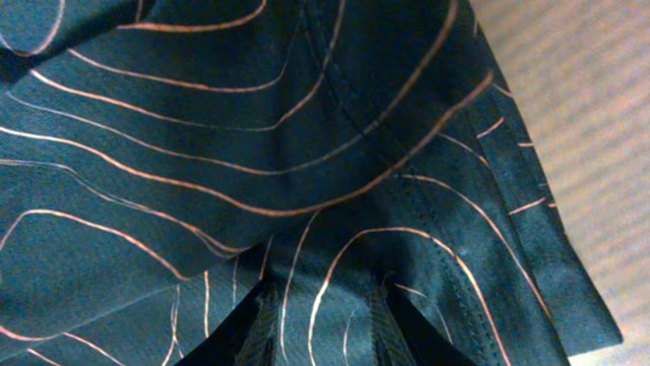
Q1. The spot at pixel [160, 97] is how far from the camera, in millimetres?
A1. 84

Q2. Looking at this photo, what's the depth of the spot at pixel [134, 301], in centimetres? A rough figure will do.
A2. 10

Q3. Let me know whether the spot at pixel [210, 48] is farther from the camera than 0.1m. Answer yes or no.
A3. No.

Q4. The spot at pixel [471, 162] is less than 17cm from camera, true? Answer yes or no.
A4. Yes.

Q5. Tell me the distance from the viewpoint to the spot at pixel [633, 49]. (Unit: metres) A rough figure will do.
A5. 0.07

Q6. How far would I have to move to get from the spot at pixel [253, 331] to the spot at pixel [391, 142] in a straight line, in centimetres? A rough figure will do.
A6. 5

